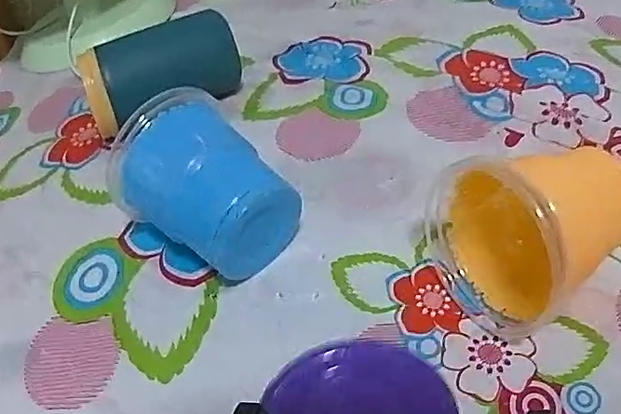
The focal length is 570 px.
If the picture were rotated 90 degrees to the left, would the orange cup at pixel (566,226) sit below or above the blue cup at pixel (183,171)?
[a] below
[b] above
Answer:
b
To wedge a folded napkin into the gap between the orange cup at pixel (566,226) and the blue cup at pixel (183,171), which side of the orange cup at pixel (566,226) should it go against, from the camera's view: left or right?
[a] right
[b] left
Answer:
b
